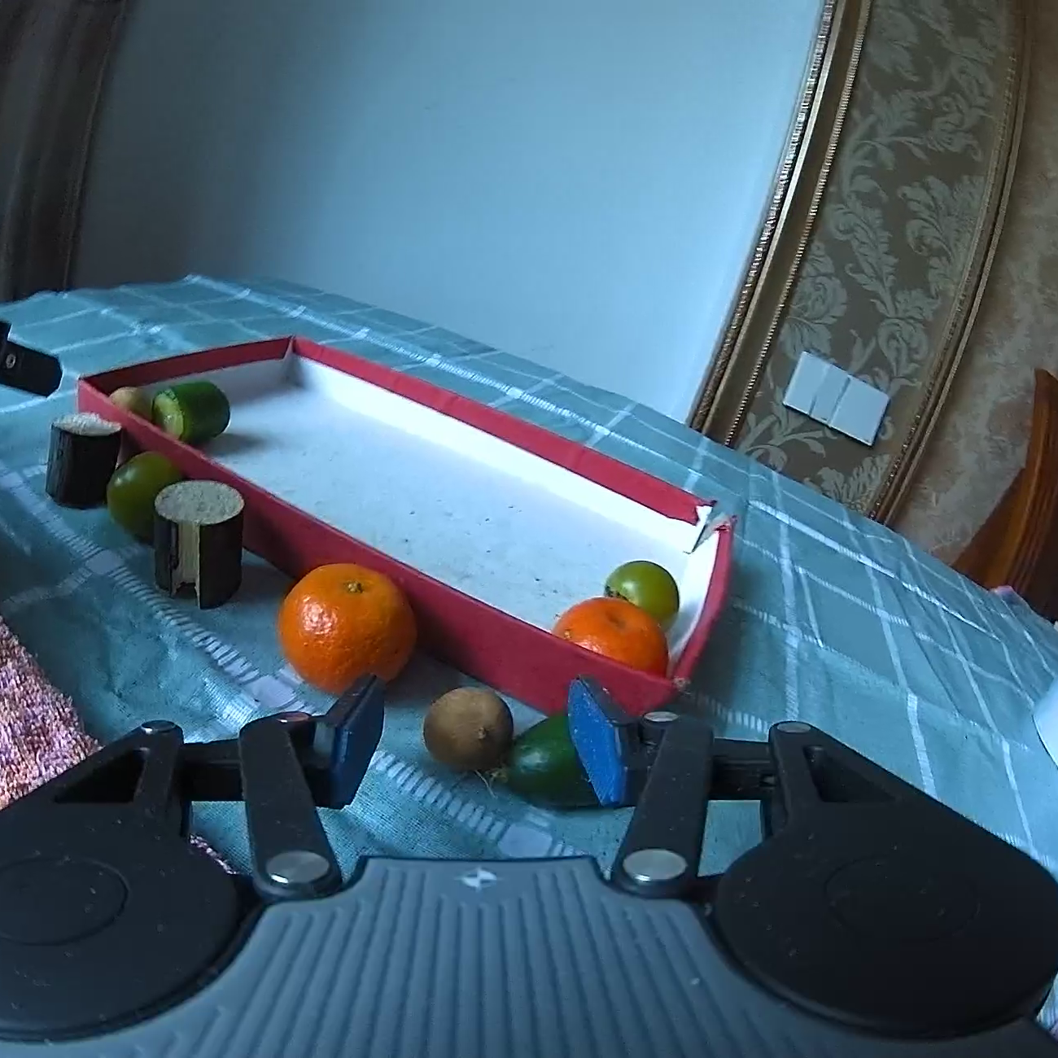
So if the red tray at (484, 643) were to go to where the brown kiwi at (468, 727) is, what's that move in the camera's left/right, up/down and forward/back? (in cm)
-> 0.5 centimeters left, then 1.8 centimeters down, then 3.6 centimeters back.
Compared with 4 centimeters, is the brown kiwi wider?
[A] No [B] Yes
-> A
